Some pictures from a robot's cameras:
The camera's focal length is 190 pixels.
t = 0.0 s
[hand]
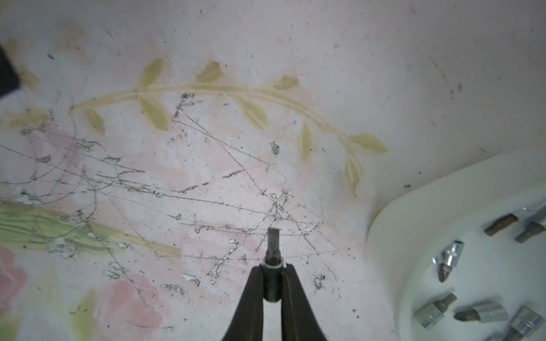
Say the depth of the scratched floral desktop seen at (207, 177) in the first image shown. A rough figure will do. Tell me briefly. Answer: Somewhere near 15 cm.
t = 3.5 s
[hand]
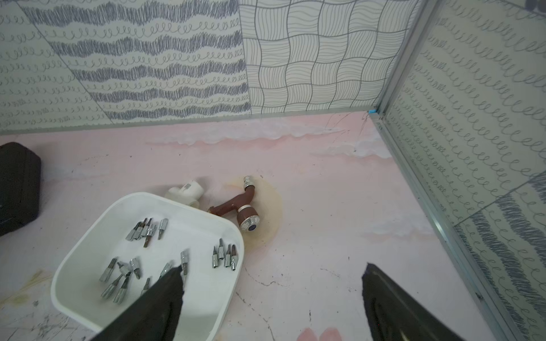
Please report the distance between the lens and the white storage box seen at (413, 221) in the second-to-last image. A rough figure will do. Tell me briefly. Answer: Roughly 11 cm.
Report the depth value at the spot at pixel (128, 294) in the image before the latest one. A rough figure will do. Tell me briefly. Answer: About 17 cm.
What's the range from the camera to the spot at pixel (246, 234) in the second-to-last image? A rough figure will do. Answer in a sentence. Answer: That's 16 cm.
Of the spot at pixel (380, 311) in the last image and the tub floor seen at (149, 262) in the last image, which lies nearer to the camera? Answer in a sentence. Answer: That's the spot at pixel (380, 311) in the last image.
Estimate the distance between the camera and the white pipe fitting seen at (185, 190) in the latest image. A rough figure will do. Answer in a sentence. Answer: That's 37 cm.
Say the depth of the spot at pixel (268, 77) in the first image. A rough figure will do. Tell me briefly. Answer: Estimated at 14 cm.
